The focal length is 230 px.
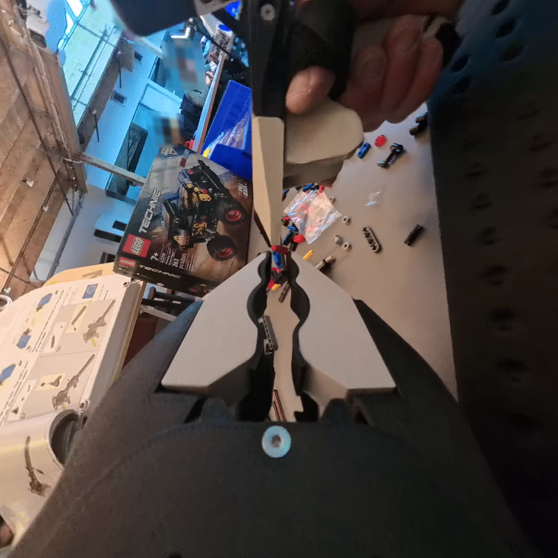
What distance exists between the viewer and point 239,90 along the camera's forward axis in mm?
553

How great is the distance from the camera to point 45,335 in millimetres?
405

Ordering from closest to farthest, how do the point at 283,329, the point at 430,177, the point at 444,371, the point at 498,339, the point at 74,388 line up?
the point at 498,339, the point at 444,371, the point at 430,177, the point at 283,329, the point at 74,388

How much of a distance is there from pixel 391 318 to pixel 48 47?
5.159 m

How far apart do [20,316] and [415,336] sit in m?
0.653

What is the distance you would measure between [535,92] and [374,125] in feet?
0.253

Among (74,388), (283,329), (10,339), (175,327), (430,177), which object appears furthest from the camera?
(10,339)

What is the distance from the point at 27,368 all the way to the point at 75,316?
0.326 ft

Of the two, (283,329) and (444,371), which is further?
(283,329)

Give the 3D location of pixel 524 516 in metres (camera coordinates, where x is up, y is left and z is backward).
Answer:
(-0.091, -0.094, -0.089)

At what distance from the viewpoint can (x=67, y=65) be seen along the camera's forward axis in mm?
4509

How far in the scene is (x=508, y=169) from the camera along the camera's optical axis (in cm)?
12.2

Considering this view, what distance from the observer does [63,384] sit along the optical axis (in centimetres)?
34.1

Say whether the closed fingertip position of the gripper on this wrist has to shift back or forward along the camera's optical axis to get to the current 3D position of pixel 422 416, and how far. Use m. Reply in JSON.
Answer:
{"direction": "back", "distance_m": 0.094}

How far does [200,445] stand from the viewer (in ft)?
0.159

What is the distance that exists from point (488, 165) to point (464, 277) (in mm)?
64

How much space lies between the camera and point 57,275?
0.489 m

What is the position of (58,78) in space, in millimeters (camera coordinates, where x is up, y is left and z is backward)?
(3295, 3619, -3838)

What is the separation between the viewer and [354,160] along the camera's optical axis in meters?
0.258

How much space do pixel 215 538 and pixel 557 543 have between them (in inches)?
4.98

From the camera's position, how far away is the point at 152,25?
146mm

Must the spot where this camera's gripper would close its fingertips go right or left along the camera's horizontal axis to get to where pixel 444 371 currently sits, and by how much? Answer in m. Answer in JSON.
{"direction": "right", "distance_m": 0.098}

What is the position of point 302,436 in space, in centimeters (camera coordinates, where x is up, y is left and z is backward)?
(-3.4, -0.5, -5.0)

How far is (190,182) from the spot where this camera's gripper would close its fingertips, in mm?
358

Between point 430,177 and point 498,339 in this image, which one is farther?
point 430,177

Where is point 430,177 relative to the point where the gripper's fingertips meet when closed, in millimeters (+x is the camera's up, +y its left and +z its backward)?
(62, -115, -26)
